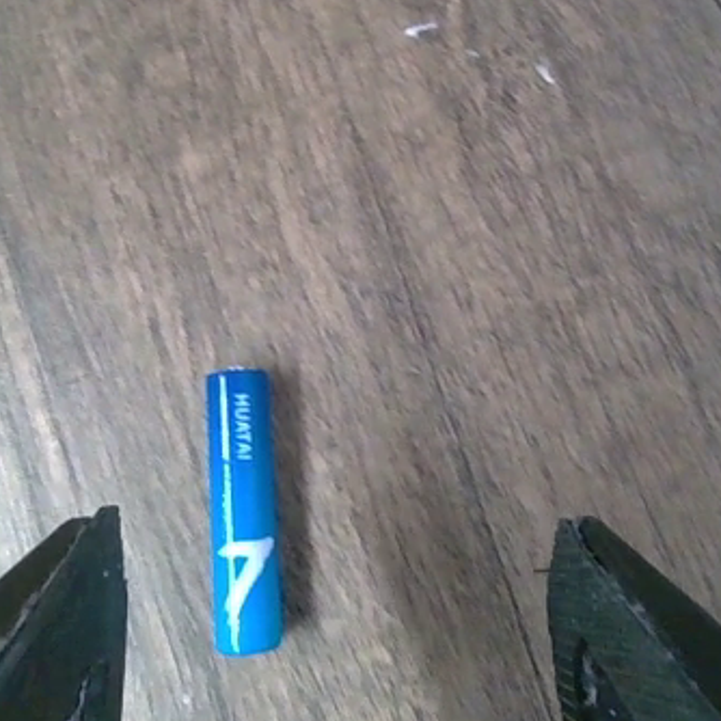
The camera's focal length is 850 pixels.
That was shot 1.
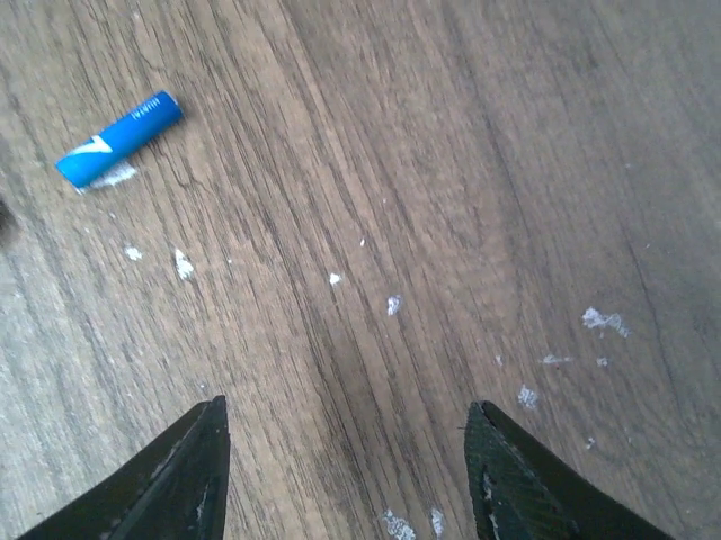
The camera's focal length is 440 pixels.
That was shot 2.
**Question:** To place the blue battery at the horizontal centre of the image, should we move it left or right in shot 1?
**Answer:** Right

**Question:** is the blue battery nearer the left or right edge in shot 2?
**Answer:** Left

